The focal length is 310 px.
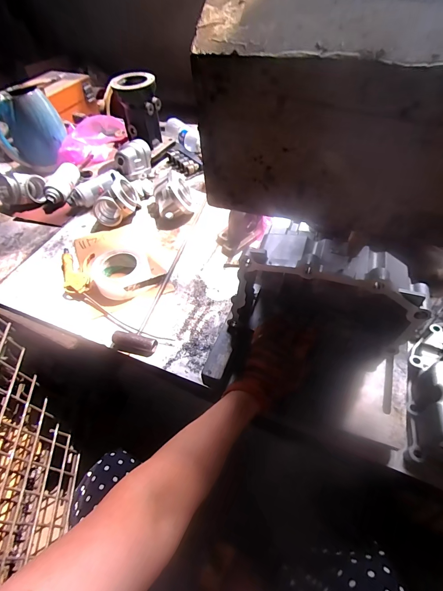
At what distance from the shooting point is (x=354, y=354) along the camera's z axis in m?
0.469

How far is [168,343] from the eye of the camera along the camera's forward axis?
576 mm

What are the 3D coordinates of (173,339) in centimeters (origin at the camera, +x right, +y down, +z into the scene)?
(-9.4, 8.7, 58.2)

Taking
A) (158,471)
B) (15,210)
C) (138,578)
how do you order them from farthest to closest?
1. (15,210)
2. (158,471)
3. (138,578)

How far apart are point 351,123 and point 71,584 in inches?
13.34

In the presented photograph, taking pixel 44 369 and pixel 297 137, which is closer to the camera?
pixel 297 137

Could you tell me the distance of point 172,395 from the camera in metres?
1.085

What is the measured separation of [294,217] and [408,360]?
14.63 inches

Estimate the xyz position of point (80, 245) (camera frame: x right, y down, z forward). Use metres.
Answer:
(-0.357, -0.121, 0.769)

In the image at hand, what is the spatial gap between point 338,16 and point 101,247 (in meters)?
0.687

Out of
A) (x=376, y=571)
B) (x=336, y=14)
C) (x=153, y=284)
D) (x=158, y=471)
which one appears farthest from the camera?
(x=153, y=284)

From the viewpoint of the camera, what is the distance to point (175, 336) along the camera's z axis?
1.916 ft

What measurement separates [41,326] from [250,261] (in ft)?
1.589

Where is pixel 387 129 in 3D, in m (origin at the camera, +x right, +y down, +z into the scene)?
(0.096, -0.095, 0.190)

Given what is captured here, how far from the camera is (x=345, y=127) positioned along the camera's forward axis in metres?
0.196

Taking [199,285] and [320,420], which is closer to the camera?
[320,420]

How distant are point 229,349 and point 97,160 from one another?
0.922 m

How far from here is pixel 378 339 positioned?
45.0 cm

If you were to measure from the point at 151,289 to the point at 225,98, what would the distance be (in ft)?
1.638

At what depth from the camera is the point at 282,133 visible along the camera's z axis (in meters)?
0.211

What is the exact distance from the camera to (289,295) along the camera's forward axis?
49.8cm

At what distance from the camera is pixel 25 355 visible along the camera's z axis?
0.664m

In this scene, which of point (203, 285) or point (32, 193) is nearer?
point (203, 285)
